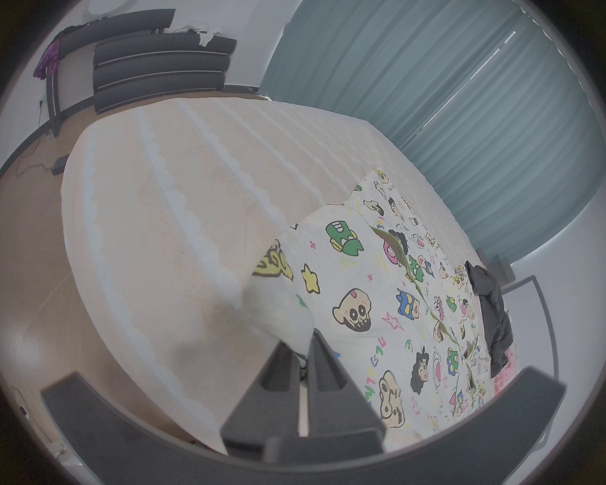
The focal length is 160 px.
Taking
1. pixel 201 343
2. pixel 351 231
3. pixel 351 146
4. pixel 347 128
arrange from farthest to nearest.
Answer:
1. pixel 347 128
2. pixel 351 146
3. pixel 351 231
4. pixel 201 343

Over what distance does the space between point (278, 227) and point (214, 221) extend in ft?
0.195

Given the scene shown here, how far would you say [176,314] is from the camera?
86mm

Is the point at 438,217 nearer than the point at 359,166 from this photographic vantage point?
No

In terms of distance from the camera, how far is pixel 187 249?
0.109 meters

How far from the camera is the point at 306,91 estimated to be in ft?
4.178

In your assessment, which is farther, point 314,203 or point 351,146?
point 351,146

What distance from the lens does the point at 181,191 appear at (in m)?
0.127

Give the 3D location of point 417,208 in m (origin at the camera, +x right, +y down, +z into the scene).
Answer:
(0.352, -0.104, 0.434)

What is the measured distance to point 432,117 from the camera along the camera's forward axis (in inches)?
33.55

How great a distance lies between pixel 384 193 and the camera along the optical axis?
0.324 meters

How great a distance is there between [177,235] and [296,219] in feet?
0.371

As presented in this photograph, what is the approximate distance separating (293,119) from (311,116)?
0.121 metres

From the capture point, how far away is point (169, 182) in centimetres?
12.4

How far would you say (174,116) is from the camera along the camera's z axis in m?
0.170

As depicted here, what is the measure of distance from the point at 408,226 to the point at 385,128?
4.364ft

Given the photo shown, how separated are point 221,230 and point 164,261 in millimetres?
51

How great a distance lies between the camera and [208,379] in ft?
0.255

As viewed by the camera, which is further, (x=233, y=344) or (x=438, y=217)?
(x=438, y=217)

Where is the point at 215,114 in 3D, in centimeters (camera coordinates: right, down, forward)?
(-14.9, -22.0, 21.5)

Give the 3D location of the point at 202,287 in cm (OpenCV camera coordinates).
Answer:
(-7.0, 3.1, 10.2)

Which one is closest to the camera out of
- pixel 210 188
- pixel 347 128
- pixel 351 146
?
pixel 210 188

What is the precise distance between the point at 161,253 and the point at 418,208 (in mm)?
603
